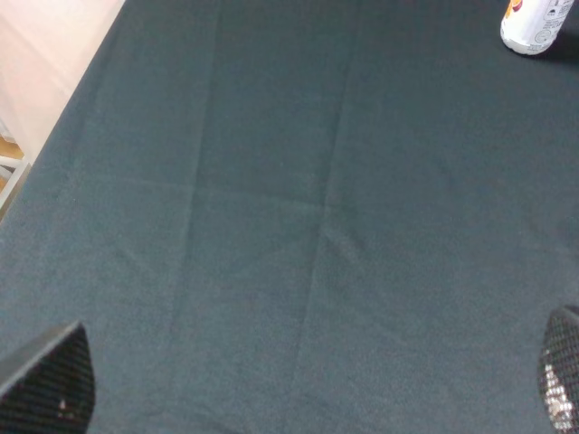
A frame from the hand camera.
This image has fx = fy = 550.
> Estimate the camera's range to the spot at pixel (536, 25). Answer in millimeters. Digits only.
489
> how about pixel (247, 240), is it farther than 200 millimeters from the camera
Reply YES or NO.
YES.
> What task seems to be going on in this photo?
The task isn't clear, but a gripper is open above a mostly empty cloth-like surface.
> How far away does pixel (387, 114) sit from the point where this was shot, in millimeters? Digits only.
477
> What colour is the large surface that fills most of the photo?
Dark blue-green
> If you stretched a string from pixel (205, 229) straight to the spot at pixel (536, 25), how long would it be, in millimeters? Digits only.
340
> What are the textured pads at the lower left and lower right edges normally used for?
Gripping objects
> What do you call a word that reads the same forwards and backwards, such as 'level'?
A word that reads the same in both directions is called a palindrome.
